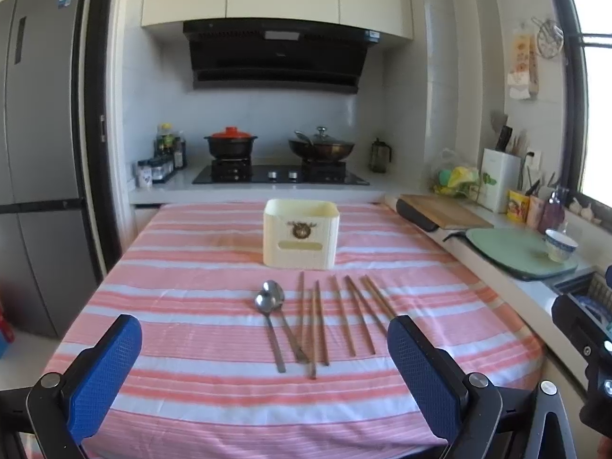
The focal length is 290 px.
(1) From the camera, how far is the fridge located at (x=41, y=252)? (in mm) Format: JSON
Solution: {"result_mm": 1062}
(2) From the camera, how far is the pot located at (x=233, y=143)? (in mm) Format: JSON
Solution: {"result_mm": 1239}
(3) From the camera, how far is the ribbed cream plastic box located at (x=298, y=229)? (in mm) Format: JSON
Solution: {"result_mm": 603}
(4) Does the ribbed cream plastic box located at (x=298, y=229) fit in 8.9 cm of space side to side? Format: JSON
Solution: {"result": false}
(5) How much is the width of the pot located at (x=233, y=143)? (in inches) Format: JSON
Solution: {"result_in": 7.9}
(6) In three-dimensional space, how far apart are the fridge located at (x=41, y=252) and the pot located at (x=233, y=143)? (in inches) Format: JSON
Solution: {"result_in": 40.5}
